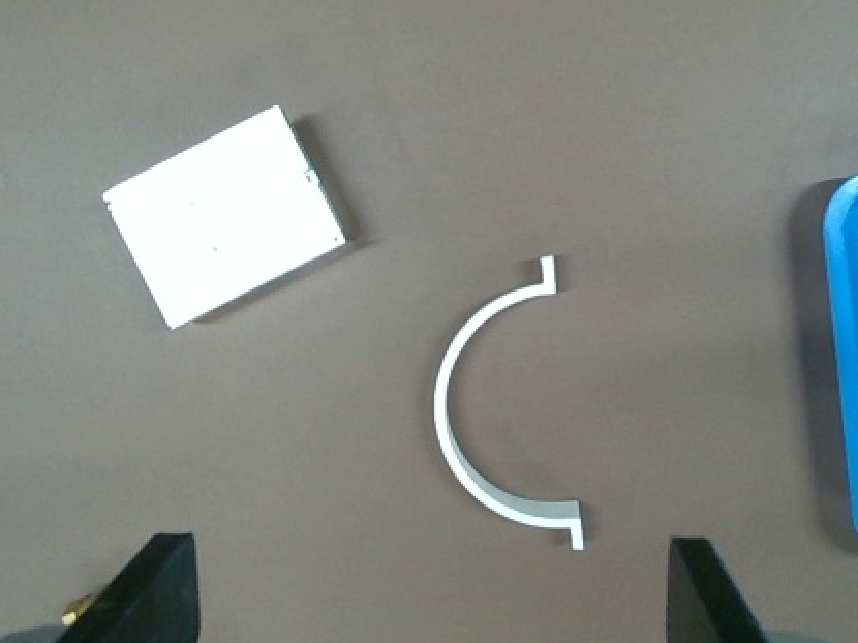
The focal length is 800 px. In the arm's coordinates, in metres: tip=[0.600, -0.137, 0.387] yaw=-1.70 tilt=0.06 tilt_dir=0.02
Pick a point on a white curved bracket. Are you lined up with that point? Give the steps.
White curved bracket: pixel (561, 515)
Going straight down, the gripper lands at: (474, 351)
Gap right in the image: about 0.058 m
Gap up in the image: about -0.110 m
Image right, in the arm's axes = (cos(yaw), sin(yaw)) = (cos(-1.70), sin(-1.70)) = (-0.129, -0.992)
Image up, in the arm's axes = (-sin(yaw), cos(yaw)) = (0.992, -0.129)
Move = gap right * image right + gap up * image up = 0.058 * (-0.129, -0.992) + (-0.110) * (0.992, -0.129) = (-0.117, -0.043) m
Goal = tip + move = (0.600, -0.137) + (-0.117, -0.043) = (0.483, -0.180) m
Distance to move = sqrt((-0.117)^2 + (-0.043)^2) = 0.125 m
Lined up (within 0.02 m)? 0.125 >= 0.02, so no
